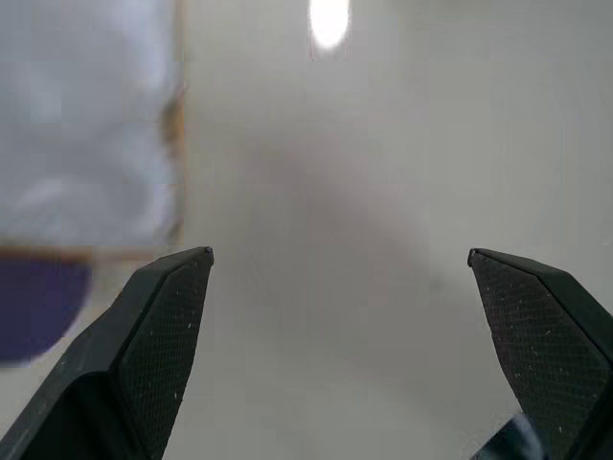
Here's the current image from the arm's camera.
Which is the closer of the two, point (535,328) or point (167,238)? Tell me briefly.
It's point (535,328).
Which is the closer of the two, point (198,297) or point (129,348)? Tell me briefly.
It's point (129,348).
Which is the closer of the two, point (526,357) or point (181,177)? Tell me briefly.
It's point (526,357).
Point (598,429) — depth? Tell me briefly.
61 mm.
